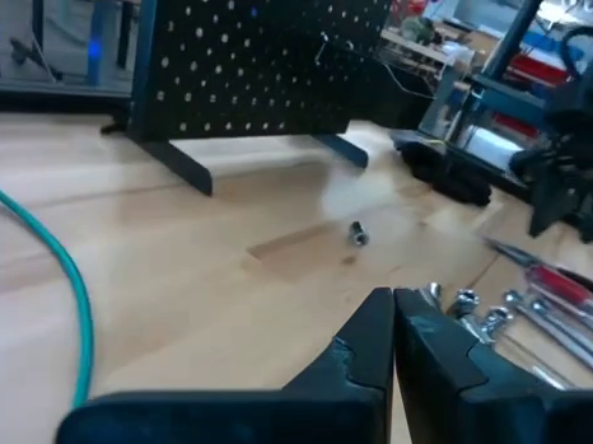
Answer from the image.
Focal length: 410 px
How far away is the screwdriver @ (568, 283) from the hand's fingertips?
35.5 centimeters
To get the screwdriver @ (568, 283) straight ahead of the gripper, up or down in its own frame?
down
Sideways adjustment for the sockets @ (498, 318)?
8.7 centimeters right
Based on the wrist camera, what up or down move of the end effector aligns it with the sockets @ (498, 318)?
9.6 centimeters down
